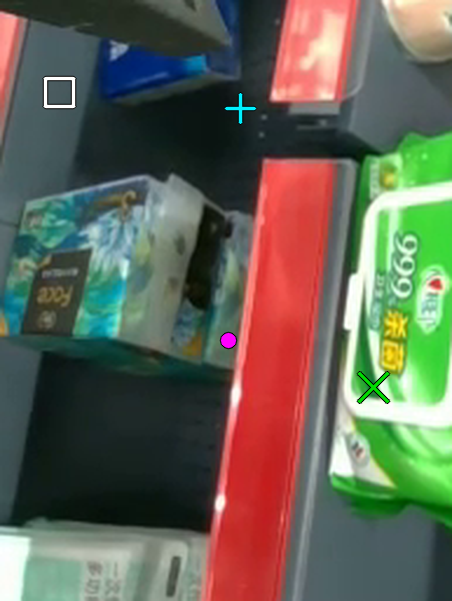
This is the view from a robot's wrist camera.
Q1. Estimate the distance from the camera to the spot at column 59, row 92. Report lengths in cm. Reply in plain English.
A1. Its depth is about 72.8 centimetres.

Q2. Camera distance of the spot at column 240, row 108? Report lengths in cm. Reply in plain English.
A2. It's about 85.9 centimetres away.

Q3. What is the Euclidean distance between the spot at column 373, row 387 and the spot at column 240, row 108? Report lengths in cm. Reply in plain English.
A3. Roughly 54.2 centimetres.

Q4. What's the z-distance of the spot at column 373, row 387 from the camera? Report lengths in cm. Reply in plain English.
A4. 38.4 centimetres, roughly.

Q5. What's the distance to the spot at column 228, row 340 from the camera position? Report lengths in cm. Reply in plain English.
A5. Somewhere near 64.4 centimetres.

